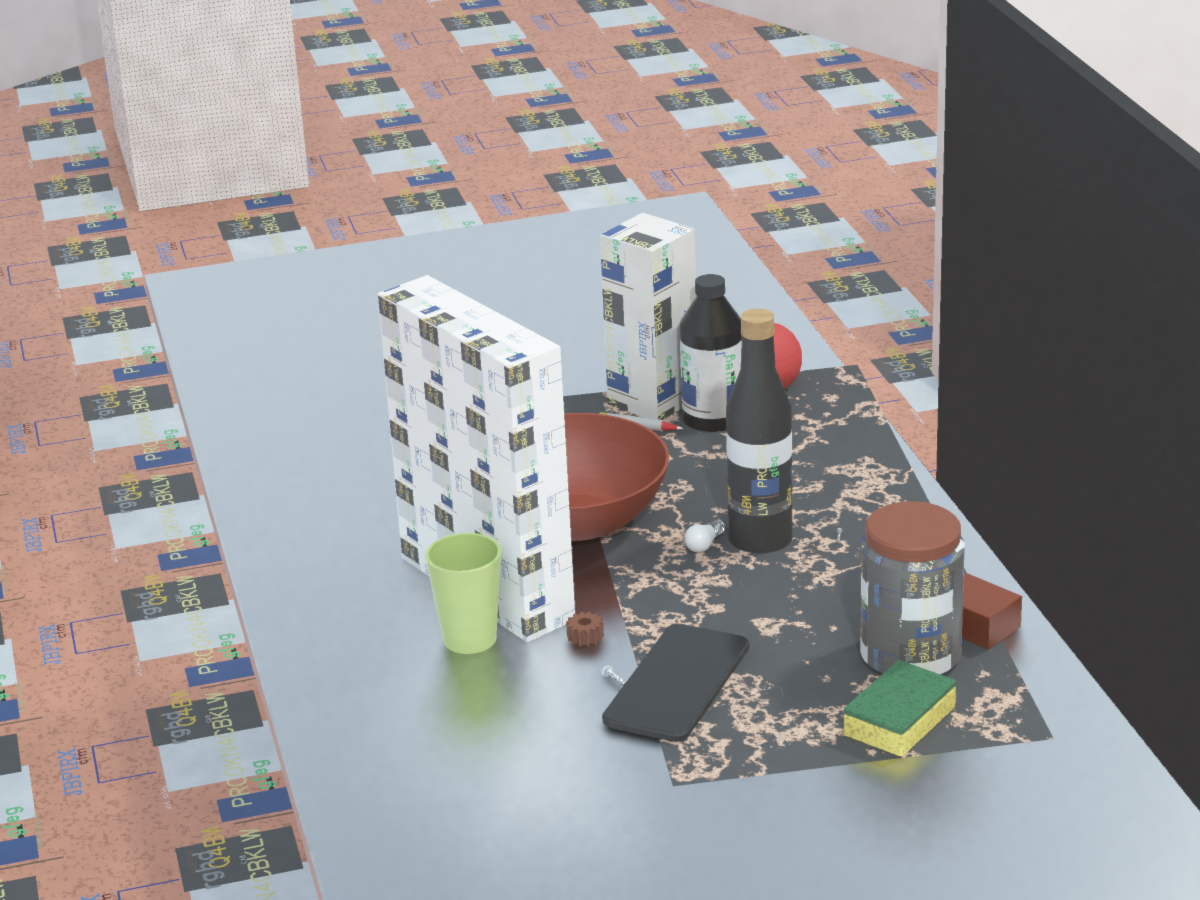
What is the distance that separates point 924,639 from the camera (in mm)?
2204

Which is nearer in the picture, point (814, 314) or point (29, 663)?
point (29, 663)

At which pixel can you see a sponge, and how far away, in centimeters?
[899,707], 214.7 centimeters

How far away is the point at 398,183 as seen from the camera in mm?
5220

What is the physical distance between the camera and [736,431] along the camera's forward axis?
2.371 meters

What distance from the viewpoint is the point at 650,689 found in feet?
7.288

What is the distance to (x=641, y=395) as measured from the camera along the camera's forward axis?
2.654 metres

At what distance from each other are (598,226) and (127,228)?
7.219 ft

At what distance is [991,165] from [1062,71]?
26.0cm

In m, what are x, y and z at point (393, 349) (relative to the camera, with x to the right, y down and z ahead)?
(-0.184, -0.089, 2.321)

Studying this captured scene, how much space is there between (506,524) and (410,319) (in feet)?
0.650

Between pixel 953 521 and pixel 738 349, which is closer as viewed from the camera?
pixel 953 521

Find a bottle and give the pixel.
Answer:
(709, 355)

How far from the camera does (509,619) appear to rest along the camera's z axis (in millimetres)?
2318

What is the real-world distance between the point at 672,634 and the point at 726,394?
0.393 meters

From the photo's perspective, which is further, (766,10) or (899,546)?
(766,10)

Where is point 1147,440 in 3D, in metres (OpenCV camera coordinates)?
(0.586, -0.010, 2.794)

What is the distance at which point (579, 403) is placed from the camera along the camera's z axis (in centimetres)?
269.9

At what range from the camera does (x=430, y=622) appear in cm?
234.4
